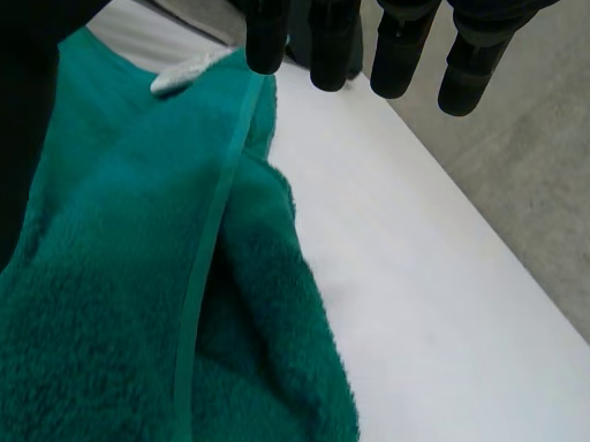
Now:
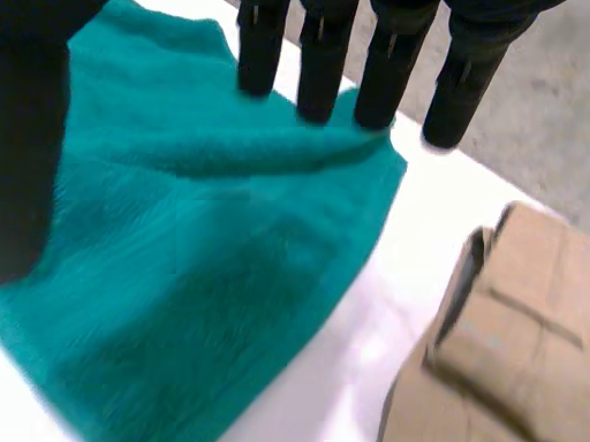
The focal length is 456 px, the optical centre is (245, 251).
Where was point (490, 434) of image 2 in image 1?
out of view
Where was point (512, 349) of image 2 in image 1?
out of view
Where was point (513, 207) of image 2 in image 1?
out of view
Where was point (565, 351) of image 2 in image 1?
out of view
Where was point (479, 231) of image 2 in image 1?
out of view
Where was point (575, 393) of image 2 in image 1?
out of view
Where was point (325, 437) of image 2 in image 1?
out of view
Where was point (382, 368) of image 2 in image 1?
out of view
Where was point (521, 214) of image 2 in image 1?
out of view
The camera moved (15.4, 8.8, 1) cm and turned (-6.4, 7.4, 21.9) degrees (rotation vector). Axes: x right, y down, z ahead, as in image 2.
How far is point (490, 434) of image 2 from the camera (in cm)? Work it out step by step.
In image 1: out of view, so can't triangulate
Depth by eye ~ 20.1 cm
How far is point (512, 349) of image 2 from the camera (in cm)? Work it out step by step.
In image 1: out of view, so can't triangulate
Depth by eye ~ 21.1 cm
